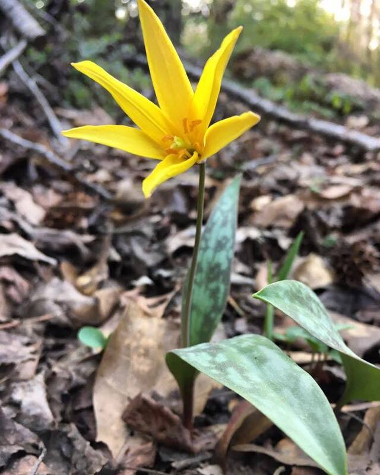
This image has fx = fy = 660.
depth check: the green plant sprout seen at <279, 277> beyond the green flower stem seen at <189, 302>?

Yep.

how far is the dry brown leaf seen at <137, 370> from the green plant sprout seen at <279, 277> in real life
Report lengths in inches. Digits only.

3.3

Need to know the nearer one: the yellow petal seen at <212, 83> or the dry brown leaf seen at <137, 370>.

yellow petal

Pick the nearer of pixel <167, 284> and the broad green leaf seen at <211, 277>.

broad green leaf seen at <211, 277>

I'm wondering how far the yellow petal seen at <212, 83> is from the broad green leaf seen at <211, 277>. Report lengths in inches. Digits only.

3.7

